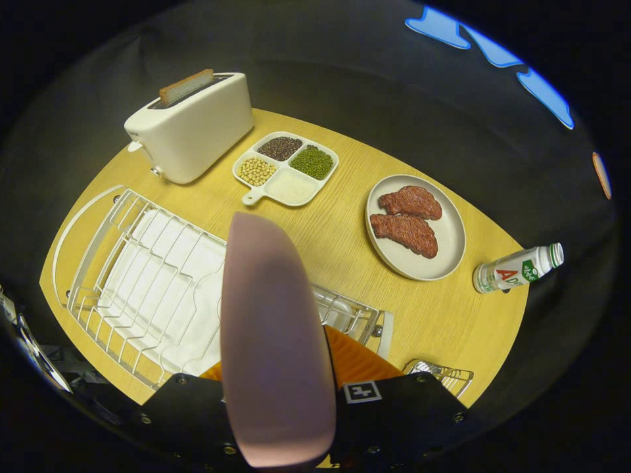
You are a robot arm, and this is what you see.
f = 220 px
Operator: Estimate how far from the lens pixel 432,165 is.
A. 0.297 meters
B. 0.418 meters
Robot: B
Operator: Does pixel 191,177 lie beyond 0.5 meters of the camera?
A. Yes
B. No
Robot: B
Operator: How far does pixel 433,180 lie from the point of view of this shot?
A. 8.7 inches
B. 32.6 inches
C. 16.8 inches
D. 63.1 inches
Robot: C
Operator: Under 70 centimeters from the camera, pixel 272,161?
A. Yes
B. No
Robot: A
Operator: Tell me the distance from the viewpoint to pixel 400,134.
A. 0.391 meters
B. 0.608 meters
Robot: A
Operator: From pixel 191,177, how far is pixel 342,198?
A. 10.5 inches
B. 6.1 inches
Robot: A
